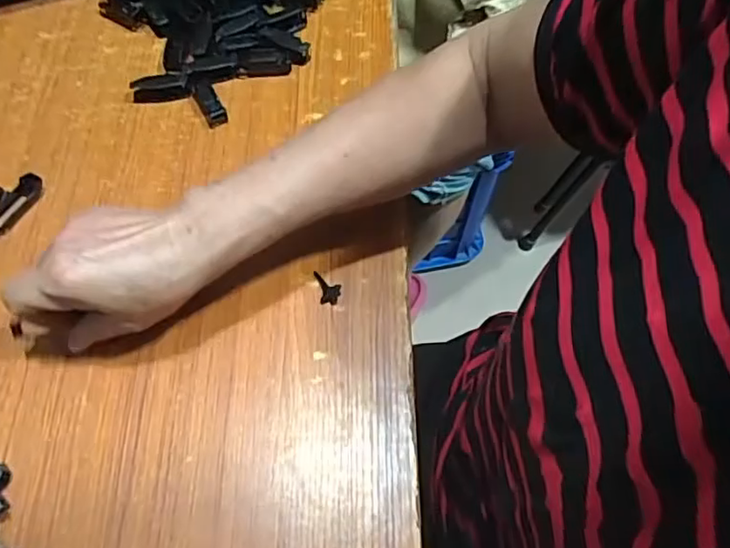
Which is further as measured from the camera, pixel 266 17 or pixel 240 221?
pixel 266 17

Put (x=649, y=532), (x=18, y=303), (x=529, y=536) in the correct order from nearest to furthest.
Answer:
(x=649, y=532)
(x=529, y=536)
(x=18, y=303)

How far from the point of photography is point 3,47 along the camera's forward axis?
53.0 centimetres

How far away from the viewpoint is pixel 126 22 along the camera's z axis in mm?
547

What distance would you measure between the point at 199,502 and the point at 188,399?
67mm

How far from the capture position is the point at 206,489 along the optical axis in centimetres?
36.7

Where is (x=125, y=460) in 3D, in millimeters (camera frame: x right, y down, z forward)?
(-154, 119, 372)

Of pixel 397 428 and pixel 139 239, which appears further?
pixel 397 428

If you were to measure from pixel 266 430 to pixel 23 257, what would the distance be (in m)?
0.233

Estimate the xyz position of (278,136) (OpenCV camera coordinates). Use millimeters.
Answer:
(-73, -114, 498)

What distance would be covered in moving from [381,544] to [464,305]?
0.756 meters

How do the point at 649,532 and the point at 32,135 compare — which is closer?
the point at 649,532

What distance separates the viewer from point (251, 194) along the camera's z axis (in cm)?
36.5

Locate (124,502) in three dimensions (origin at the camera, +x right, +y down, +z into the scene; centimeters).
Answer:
(-15.0, 14.2, 36.0)

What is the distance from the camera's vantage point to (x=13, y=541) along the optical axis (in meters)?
0.342

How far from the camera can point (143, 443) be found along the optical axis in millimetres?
377

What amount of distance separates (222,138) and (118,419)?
0.786ft

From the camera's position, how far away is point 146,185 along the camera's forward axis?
472mm

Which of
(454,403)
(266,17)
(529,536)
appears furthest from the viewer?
(266,17)

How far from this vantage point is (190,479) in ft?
1.210

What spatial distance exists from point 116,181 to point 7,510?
25.2cm

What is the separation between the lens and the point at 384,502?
37.0 cm

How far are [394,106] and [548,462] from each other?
0.223 meters
